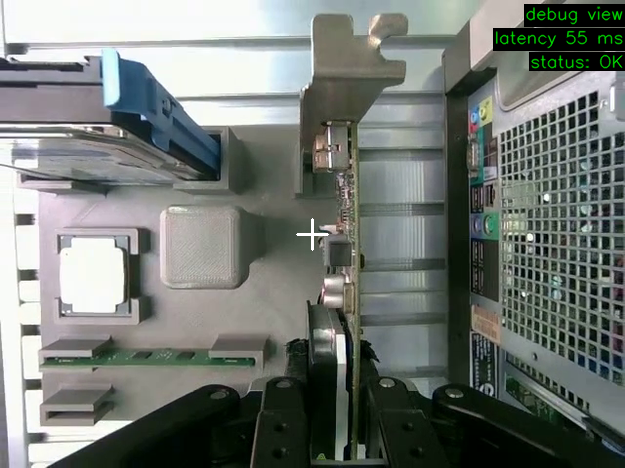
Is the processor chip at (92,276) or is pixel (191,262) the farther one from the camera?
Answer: processor chip at (92,276)
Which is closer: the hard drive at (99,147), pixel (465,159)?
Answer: hard drive at (99,147)
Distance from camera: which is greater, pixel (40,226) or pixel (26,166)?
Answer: pixel (40,226)
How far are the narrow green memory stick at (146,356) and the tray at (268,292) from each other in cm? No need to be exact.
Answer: 9
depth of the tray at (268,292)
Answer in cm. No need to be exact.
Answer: 27
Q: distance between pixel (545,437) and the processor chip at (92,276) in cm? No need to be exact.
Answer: 26
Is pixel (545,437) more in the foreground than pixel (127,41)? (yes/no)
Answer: yes
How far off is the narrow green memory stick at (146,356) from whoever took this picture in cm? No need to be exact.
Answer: 25
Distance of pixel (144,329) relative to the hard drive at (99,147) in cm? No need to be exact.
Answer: 16
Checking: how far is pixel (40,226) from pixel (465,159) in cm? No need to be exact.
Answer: 29
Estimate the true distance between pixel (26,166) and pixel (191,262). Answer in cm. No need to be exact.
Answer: 12
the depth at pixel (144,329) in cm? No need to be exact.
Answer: 27
